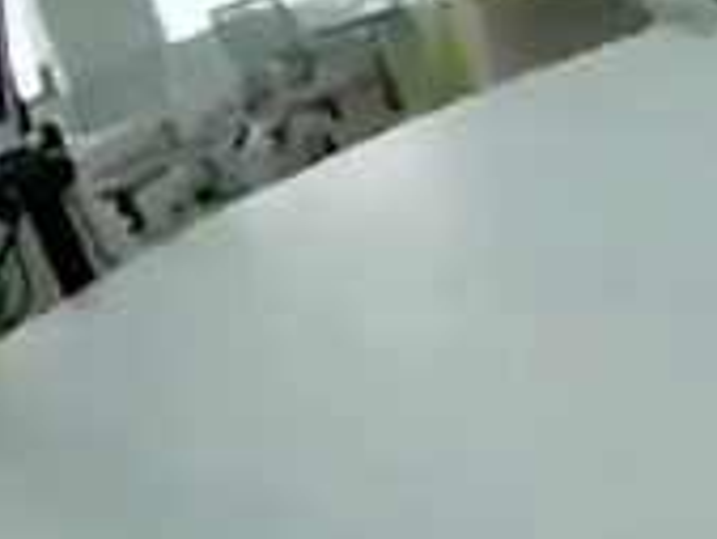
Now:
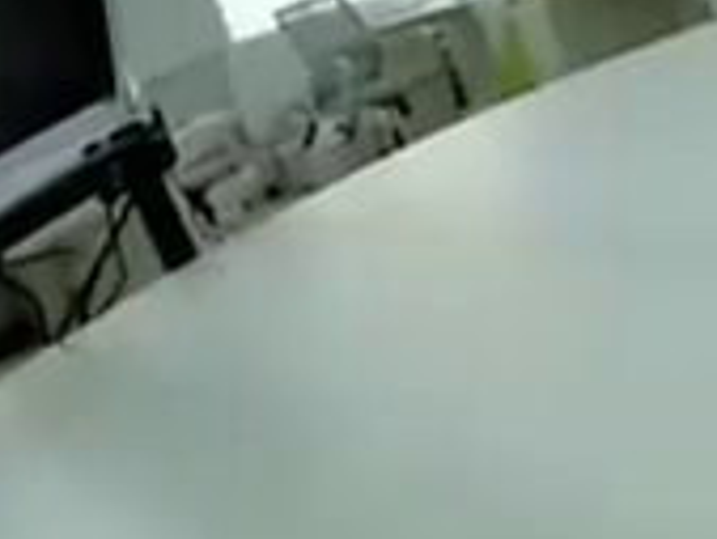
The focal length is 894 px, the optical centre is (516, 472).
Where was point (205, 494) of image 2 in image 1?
out of view
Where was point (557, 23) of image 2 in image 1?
[490, 28]
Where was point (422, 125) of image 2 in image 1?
[352, 131]
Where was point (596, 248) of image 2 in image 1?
[476, 300]
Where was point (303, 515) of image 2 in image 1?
out of view
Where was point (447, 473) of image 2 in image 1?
out of view
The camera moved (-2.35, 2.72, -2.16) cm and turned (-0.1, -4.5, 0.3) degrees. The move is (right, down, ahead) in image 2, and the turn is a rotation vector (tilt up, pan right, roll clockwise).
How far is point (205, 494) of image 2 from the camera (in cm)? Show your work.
In image 1: out of view, so can't triangulate
Estimated depth ≈ 29.5 cm
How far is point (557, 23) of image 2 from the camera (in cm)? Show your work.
In image 1: (490, 28)
Lens distortion: too large to triangulate
Estimated depth ≈ 325.0 cm
